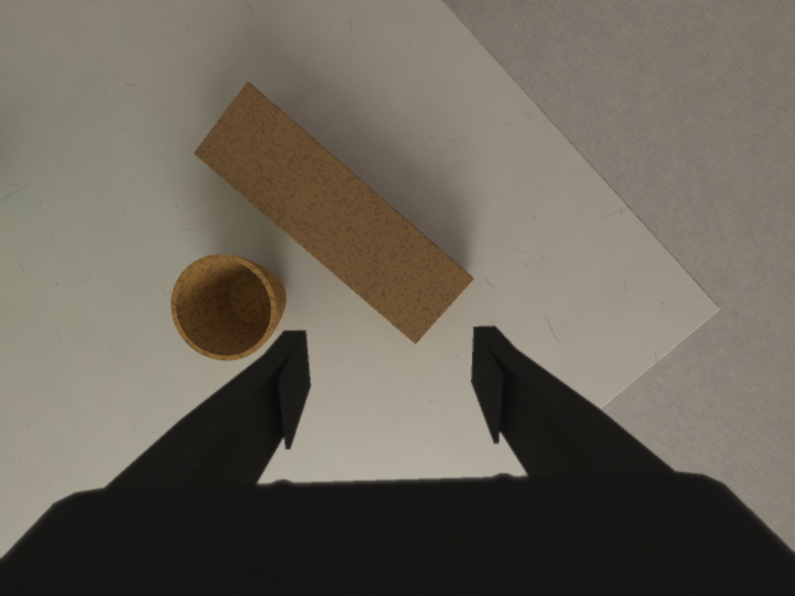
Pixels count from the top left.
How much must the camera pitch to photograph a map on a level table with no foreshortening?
7°
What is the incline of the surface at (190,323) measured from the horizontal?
82°
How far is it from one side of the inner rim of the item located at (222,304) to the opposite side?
7 cm
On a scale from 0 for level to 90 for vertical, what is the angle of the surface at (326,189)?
0°
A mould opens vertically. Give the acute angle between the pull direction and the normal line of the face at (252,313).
0°
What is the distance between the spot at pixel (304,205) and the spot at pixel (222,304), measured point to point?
11 cm
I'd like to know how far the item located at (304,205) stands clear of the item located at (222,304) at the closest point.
3 cm
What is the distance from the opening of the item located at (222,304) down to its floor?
6 cm
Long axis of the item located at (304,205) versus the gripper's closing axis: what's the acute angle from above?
42°
